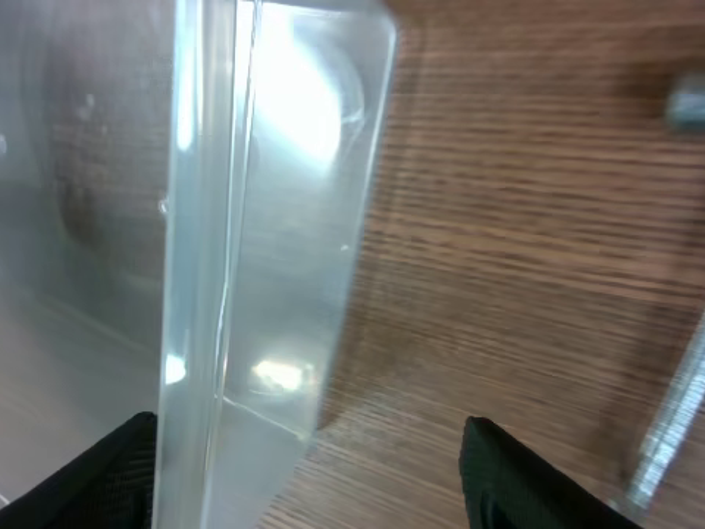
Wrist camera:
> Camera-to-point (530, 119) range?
5.3 in
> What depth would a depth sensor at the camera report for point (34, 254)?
9.7 in
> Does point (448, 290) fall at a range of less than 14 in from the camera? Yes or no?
yes
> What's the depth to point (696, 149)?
4.8 in
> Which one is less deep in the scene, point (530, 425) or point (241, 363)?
point (530, 425)
